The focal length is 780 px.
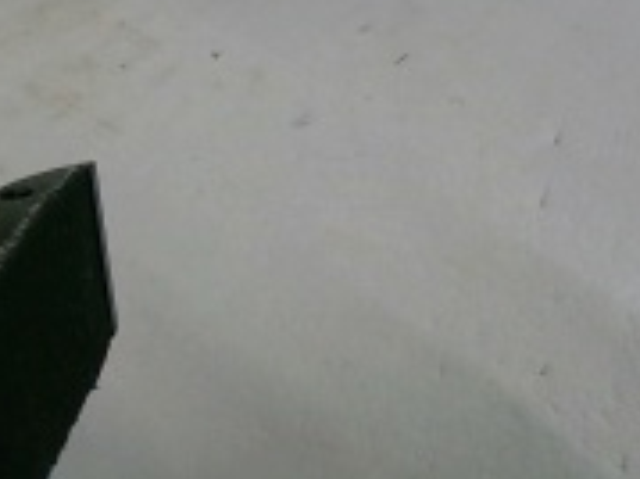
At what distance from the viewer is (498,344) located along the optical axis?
0.135m

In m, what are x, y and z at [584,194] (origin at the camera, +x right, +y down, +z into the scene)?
(0.054, -0.009, 0.158)

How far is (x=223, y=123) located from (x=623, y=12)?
109mm

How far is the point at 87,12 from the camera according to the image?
0.653 feet

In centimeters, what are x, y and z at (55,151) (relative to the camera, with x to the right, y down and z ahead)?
(-5.6, -1.8, 16.6)

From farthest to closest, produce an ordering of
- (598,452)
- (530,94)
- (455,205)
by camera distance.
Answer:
(530,94), (455,205), (598,452)

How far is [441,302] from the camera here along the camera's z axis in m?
0.141

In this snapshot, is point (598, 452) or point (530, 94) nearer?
point (598, 452)

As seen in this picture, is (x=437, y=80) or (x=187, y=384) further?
(x=437, y=80)

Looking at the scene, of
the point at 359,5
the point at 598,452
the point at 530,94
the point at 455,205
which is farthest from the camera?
the point at 359,5

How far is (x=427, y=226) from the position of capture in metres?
0.153

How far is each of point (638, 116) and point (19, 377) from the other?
146 mm

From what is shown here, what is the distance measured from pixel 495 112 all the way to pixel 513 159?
15 millimetres

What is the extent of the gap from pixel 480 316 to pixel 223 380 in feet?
0.154

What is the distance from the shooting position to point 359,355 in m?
0.134

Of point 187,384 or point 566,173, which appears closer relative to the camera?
point 187,384

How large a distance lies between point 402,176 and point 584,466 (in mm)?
68

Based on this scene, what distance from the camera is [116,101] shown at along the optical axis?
17.7 cm

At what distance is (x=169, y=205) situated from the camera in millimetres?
157

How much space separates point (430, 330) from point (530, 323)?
18 millimetres

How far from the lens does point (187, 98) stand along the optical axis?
0.582ft

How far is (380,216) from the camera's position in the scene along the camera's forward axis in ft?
0.507

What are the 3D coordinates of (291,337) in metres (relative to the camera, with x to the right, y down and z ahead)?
(-0.005, 0.017, 0.136)
